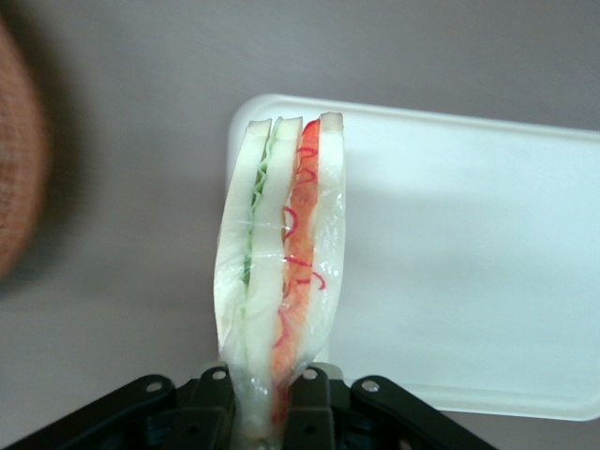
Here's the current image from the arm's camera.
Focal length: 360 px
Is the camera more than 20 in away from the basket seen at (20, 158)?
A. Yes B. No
B
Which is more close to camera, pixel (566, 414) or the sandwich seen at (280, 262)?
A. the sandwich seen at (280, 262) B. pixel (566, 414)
A
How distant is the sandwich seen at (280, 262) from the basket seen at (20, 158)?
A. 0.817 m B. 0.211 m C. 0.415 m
B
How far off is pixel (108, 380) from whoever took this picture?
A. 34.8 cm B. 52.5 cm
A
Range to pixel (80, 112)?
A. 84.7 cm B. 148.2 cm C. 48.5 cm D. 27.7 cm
D
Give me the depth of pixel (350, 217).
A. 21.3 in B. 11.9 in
B
